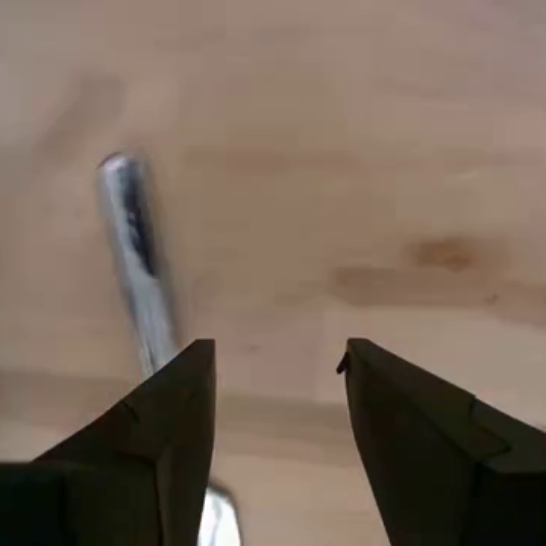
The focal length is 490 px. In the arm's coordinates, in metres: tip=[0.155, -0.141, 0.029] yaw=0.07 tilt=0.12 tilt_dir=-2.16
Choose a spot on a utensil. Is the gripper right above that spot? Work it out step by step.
Utensil: at (138, 260)
Spot straight below the gripper: (274, 279)
Gap right in the picture ~ -0.041 m
Gap up in the picture ~ 0.006 m
Picture right, in the arm's axes = (cos(yaw), sin(yaw)) = (cos(0.07), sin(0.07)) = (0.998, 0.070)
Picture up, in the arm's axes = (-sin(yaw), cos(yaw)) = (-0.070, 0.998)
Move = gap right * picture right + gap up * picture up = -0.041 * (0.998, 0.070) + 0.006 * (-0.070, 0.998) = (-0.041, 0.003) m
New position = tip + move = (0.155, -0.141) + (-0.041, 0.003) = (0.114, -0.138) m
Distance to move = sqrt((-0.041)**2 + 0.003**2) = 0.041 m
Lined up (within 0.02 m)? 0.041 >= 0.02, so no
